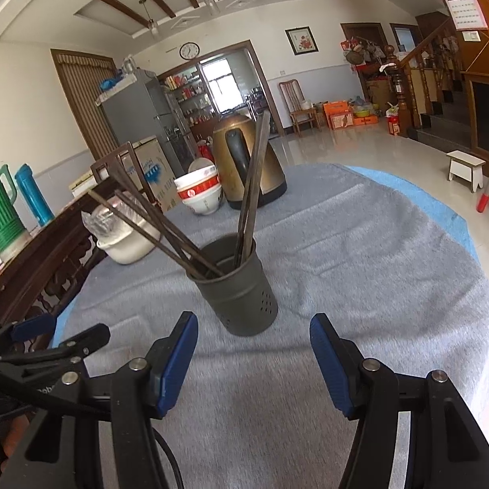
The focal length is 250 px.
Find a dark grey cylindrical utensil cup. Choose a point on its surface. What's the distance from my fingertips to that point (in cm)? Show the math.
Where the fingertips would meet: at (252, 319), depth: about 12.9 cm
Dark grey cylindrical utensil cup: at (241, 297), depth: about 24.6 cm
Ahead = object depth - fingertip depth = 24.6 - 12.9 = 11.7 cm
Right of the fingertips: about -1.0 cm
Down from the fingertips: about 1.0 cm
Distance = sqrt(ahead^2 + right^2 + down^2) = sqrt(11.7^2 + (-1.0)^2 + 1.0^2) = 11.8 cm
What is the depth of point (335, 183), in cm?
52.9
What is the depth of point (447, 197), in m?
1.25
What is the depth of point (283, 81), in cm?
362.1
